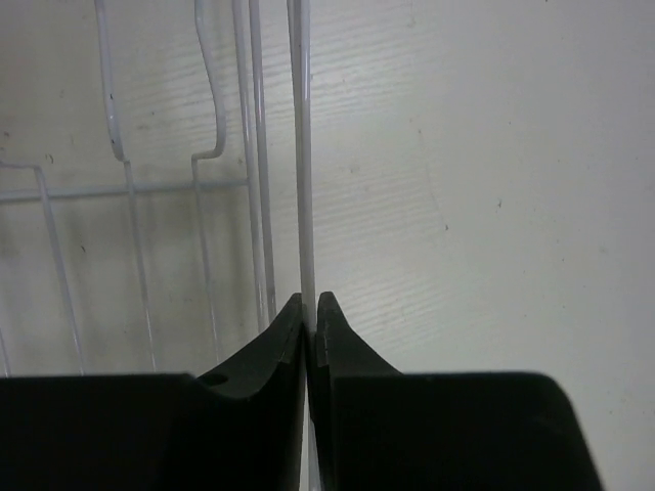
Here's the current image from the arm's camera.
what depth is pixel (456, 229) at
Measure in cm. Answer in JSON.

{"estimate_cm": 23.9}

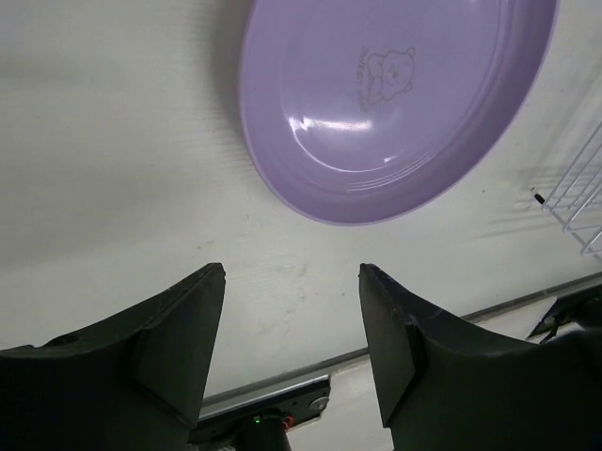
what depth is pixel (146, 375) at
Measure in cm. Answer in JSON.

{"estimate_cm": 7.7}

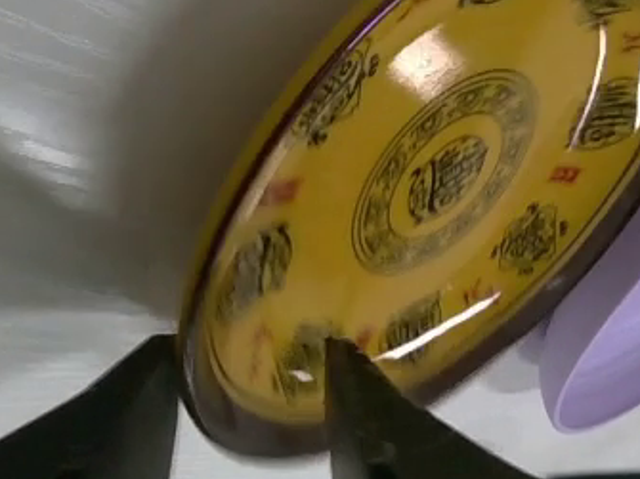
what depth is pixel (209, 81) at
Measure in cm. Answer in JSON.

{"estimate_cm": 12.1}

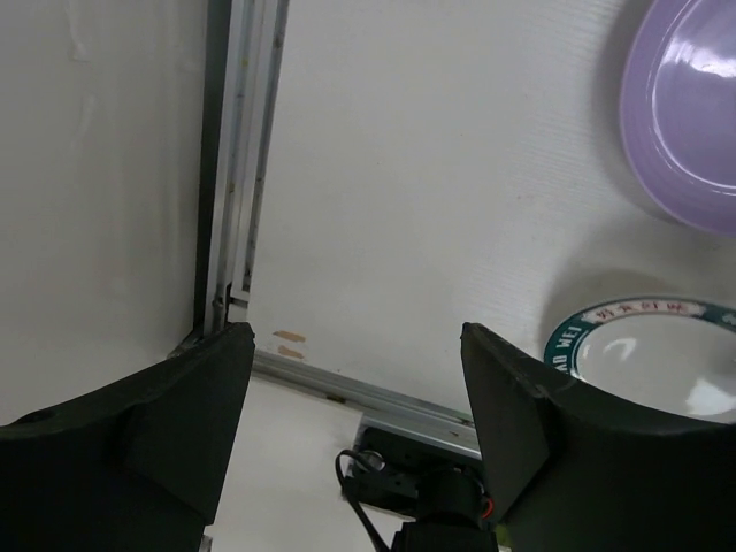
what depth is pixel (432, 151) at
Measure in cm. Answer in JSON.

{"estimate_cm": 33.5}

